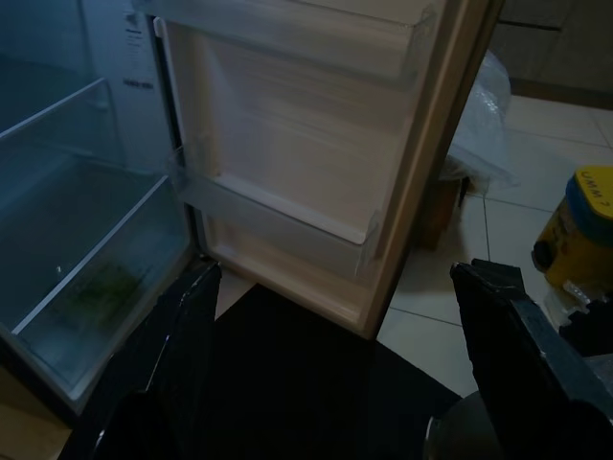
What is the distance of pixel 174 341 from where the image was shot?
0.073 meters

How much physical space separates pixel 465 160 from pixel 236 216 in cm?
56.1

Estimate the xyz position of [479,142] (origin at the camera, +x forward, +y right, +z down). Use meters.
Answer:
(0.955, 0.431, -0.215)

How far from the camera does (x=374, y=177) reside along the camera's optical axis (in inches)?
25.52

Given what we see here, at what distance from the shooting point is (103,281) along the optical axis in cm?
76.8

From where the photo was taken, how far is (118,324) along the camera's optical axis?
0.823 metres

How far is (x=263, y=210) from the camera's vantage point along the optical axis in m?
0.782

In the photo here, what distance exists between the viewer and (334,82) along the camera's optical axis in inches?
22.42

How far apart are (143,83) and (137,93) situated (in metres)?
0.026

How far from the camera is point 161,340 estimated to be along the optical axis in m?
0.072

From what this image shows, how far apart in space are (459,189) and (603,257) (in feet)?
1.336

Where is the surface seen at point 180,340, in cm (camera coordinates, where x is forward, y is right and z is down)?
(7.5, -2.5, 2.2)

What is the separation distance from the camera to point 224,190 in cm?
79.6

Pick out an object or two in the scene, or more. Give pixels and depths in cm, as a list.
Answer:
- yellow jar (578, 230): 99.0 cm

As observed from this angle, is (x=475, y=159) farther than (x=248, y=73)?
Yes

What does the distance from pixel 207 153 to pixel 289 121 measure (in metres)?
0.222

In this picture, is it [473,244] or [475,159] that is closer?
[475,159]

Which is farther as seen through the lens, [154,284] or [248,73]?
[154,284]
